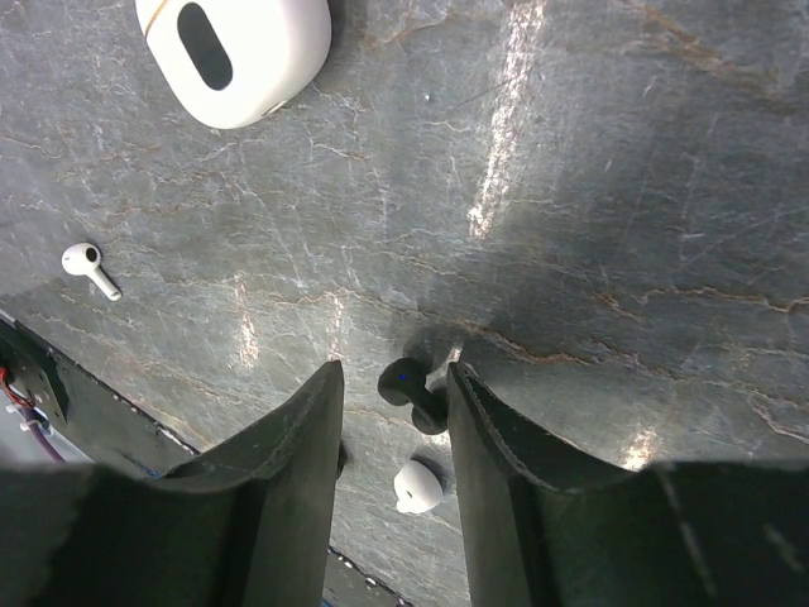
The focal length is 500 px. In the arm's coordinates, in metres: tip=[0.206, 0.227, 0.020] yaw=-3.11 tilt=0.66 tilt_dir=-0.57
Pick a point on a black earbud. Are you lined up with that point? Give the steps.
Black earbud: pixel (411, 390)
Going straight down, the gripper lands at: (410, 359)
Error right in the image ≈ 0.004 m
Error up in the image ≈ -0.007 m
Image right, in the arm's axes = (cos(yaw), sin(yaw)) = (cos(-3.11), sin(-3.11)) = (-1.000, -0.032)
Image up, in the arm's axes = (-sin(yaw), cos(yaw)) = (0.032, -1.000)
Move = error right × image right + error up × image up = 0.004 × (-1.000, -0.032) + (-0.007) × (0.032, -1.000) = (-0.004, 0.007) m
Goal = tip + move = (0.206, 0.227) + (-0.004, 0.007) = (0.202, 0.234) m
Length of the move = √((-0.004)² + 0.007²) = 0.008 m
Lined up (within 0.02 m)? 0.008 < 0.02, so yes
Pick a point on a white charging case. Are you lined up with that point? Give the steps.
White charging case: pixel (234, 51)
Going straight down, the gripper lands at: (410, 359)
Error right in the image ≈ -0.033 m
Error up in the image ≈ 0.087 m
Image right, in the arm's axes = (cos(yaw), sin(yaw)) = (cos(-3.11), sin(-3.11)) = (-1.000, -0.032)
Image up, in the arm's axes = (-sin(yaw), cos(yaw)) = (0.032, -1.000)
Move = error right × image right + error up × image up = -0.033 × (-1.000, -0.032) + 0.087 × (0.032, -1.000) = (0.036, -0.086) m
Goal = tip + move = (0.206, 0.227) + (0.036, -0.086) = (0.242, 0.141) m
Length of the move = √(0.036² + (-0.086)²) = 0.093 m
Lined up (within 0.02 m)? 0.093 ≥ 0.02, so no
